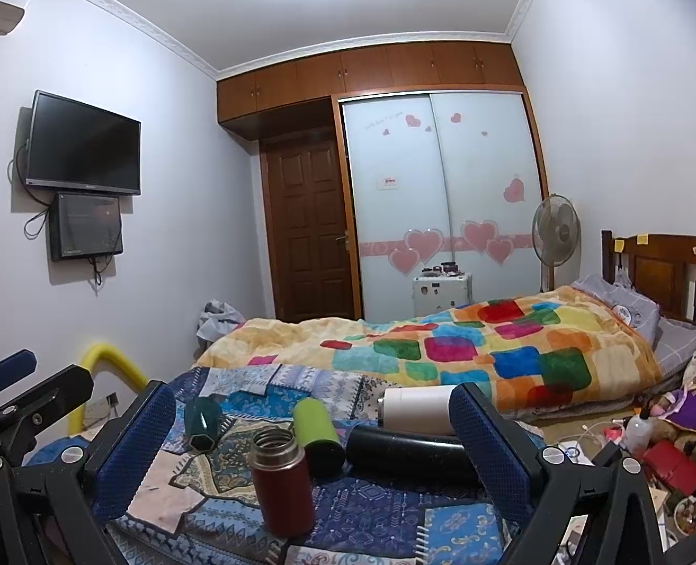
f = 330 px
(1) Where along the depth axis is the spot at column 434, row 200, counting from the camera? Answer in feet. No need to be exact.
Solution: 7
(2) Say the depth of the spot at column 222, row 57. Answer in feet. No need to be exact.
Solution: 7
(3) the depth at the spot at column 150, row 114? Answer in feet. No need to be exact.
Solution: 5
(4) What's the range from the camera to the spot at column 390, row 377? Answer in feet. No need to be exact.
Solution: 3
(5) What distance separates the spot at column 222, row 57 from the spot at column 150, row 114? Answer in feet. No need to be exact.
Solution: 3
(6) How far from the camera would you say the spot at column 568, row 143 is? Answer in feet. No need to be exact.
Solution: 5
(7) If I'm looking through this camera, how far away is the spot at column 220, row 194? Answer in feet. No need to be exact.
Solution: 8
